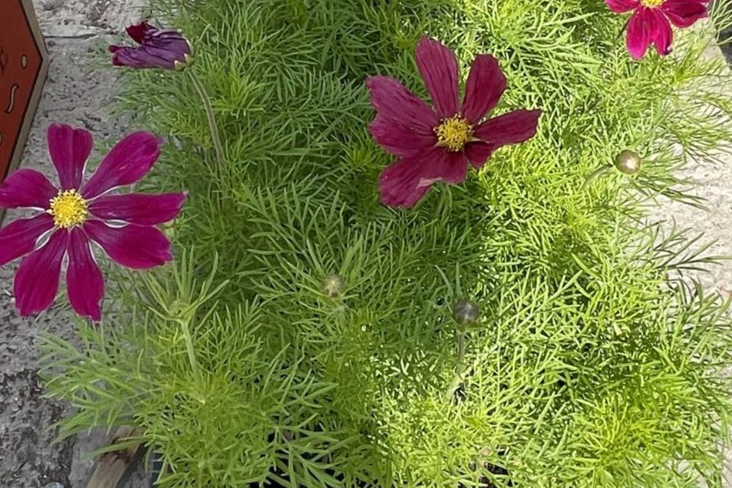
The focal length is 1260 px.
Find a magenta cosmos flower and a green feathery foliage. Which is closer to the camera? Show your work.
Magenta cosmos flower: at (78, 222), depth ≈ 61.3 cm
Green feathery foliage: at (303, 163), depth ≈ 83.3 cm
Comparison: 61.3 < 83.3
Answer: magenta cosmos flower
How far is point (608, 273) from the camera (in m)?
0.79
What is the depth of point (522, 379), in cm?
76.3
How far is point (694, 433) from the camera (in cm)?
74.4
